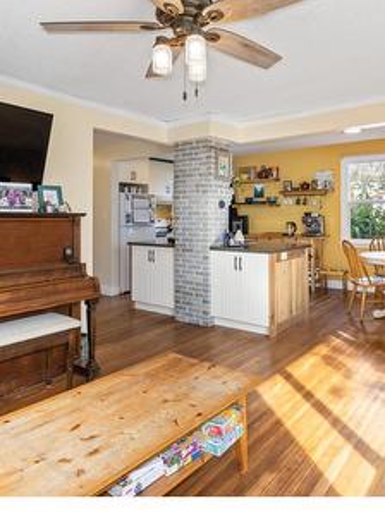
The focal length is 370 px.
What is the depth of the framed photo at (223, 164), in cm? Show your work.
Edge pixels: (223, 149), (224, 178)
Physical span ~ 33.9 cm
Apparent span = sqrt((224 - 223)**2 + (178 - 149)**2) = 29 px
Distance from the camera = focal length * physical span / apparent span = 370 * 33.9 / 29 = 432.5 cm
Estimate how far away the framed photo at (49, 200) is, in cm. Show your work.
Edge pixels: (50, 185), (50, 213)
Physical span ~ 22.8 cm
Apparent span = 213 - 185 = 28 px
Distance from the camera = focal length * physical span / apparent span = 370 * 22.8 / 28 = 301.3 cm
